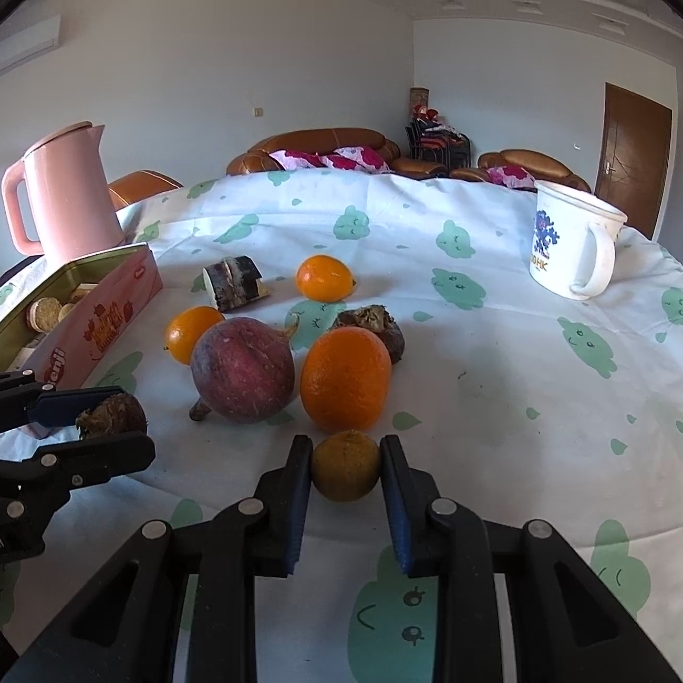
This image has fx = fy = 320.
Question: If this picture were rotated 90 degrees clockwise, which of the white printed mug or the small dull yellow-brown fruit at <346, 461> would be further left?
A) the small dull yellow-brown fruit B) the white printed mug
Answer: A

Question: I want a half-size crop that includes the white printed mug. Which half do I discard, left or right?
A) right B) left
Answer: B

Question: To pan the camera from the small orange at <323, 278> toward the white printed mug, which way should it turn, right or left?
A) left B) right
Answer: B

Question: If the camera faces along -z, as in OpenGL, which would have the smaller z coordinate, the small dull yellow-brown fruit at <346, 461> or the white printed mug?
A) the white printed mug B) the small dull yellow-brown fruit
Answer: A

